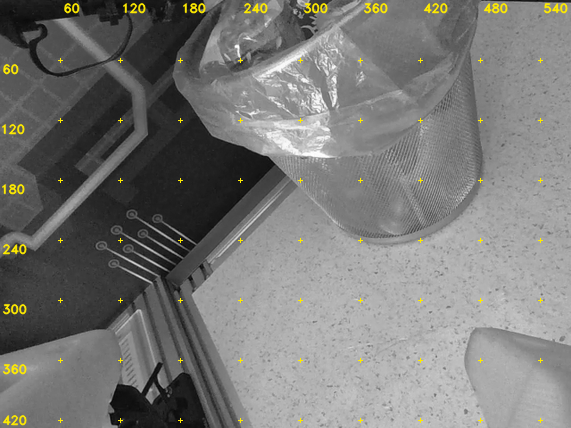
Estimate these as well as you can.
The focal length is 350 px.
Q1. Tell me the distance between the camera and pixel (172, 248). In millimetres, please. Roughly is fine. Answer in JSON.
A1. {"answer_mm": 649}

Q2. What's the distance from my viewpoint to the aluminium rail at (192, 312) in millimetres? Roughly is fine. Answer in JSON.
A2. {"answer_mm": 570}

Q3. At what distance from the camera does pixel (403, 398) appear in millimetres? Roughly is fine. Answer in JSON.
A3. {"answer_mm": 340}

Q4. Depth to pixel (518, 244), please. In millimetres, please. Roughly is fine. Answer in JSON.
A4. {"answer_mm": 359}

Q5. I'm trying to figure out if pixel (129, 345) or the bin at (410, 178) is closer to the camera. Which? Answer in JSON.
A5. {"answer": "bin at (410, 178)"}

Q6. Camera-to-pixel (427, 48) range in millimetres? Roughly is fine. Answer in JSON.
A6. {"answer_mm": 241}

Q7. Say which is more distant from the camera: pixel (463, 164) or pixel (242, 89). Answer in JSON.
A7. {"answer": "pixel (463, 164)"}

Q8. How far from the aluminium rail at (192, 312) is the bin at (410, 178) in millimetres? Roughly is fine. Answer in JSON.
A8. {"answer_mm": 408}

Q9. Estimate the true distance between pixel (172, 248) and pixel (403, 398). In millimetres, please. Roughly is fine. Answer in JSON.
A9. {"answer_mm": 466}

